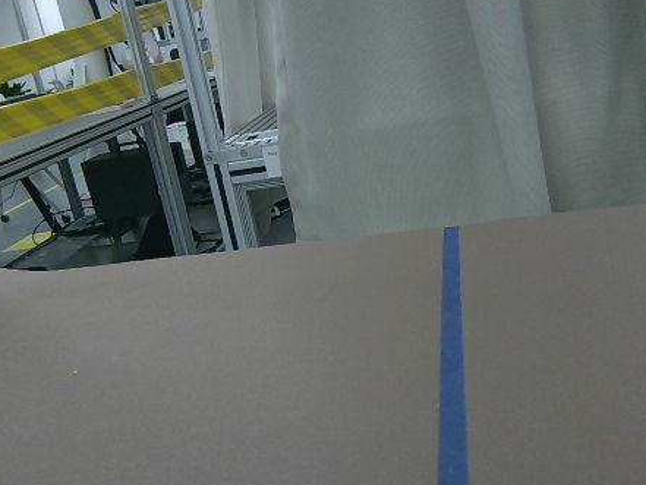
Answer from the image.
Now determine: the spot at (183, 362) or the spot at (296, 106), which is farther from the camera? -> The spot at (296, 106).
Which sits closer to the camera, the spot at (78, 295) or the spot at (415, 205), in this frame? -> The spot at (78, 295).
Say how far the spot at (415, 205) is from the spot at (340, 188). Roughly is fine. -> 119mm.
